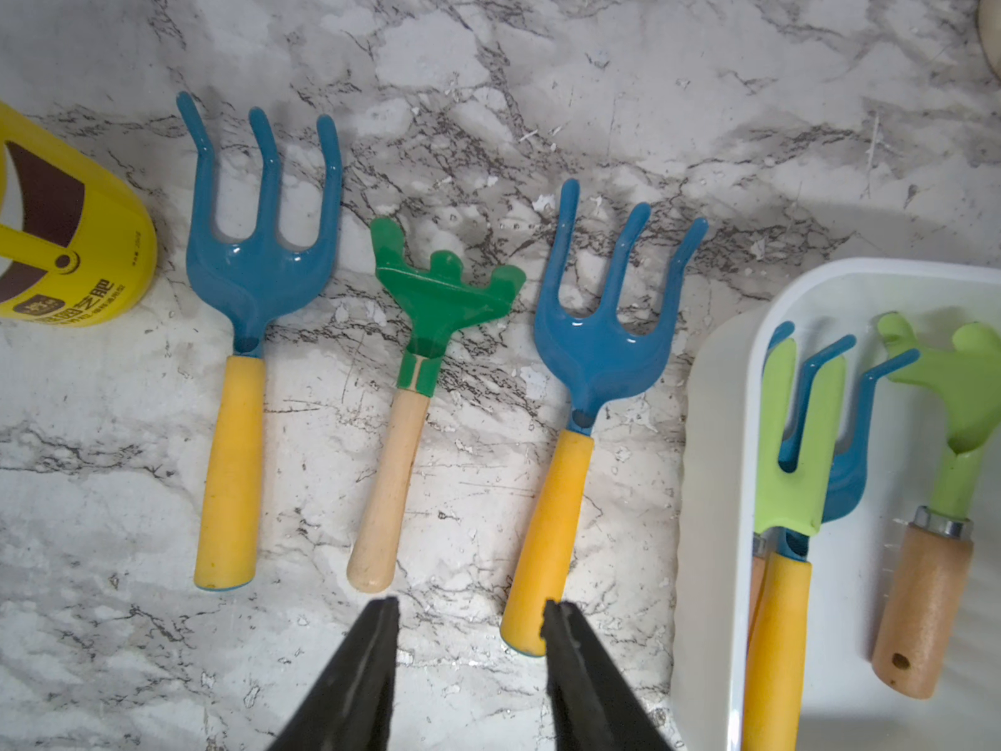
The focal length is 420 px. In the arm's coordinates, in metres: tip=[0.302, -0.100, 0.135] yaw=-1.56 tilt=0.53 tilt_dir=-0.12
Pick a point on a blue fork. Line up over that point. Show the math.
Blue fork: at (257, 280)
Where the gripper would land: (449, 497)
Offset right in the image: about -0.096 m
Offset up in the image: about 0.104 m
Image right, in the arm's axes = (cos(yaw), sin(yaw)) = (cos(-1.56), sin(-1.56)) = (0.011, -1.000)
Image up, in the arm's axes = (-sin(yaw), cos(yaw)) = (1.000, 0.011)
Move = offset right * image right + offset up * image up = -0.096 * (0.011, -1.000) + 0.104 * (1.000, 0.011) = (0.103, 0.097) m
New position = tip + move = (0.302, -0.100) + (0.103, 0.097) = (0.405, -0.003) m
Length of the move = sqrt(0.103^2 + 0.097^2) = 0.141 m
Lined up already (within 0.02 m)? 0.141 >= 0.02, so no
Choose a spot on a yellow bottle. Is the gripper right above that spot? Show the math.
Yellow bottle: at (2, 228)
Where the gripper would land: (449, 497)
Offset right in the image: about -0.148 m
Offset up in the image: about 0.100 m
Image right, in the arm's axes = (cos(yaw), sin(yaw)) = (cos(-1.56), sin(-1.56)) = (0.011, -1.000)
Image up, in the arm's axes = (-sin(yaw), cos(yaw)) = (1.000, 0.011)
Move = offset right * image right + offset up * image up = -0.148 * (0.011, -1.000) + 0.100 * (1.000, 0.011) = (0.098, 0.149) m
New position = tip + move = (0.302, -0.100) + (0.098, 0.149) = (0.400, 0.049) m
Length of the move = sqrt(0.098^2 + 0.149^2) = 0.178 m
Lined up (within 0.02 m)? 0.178 >= 0.02, so no
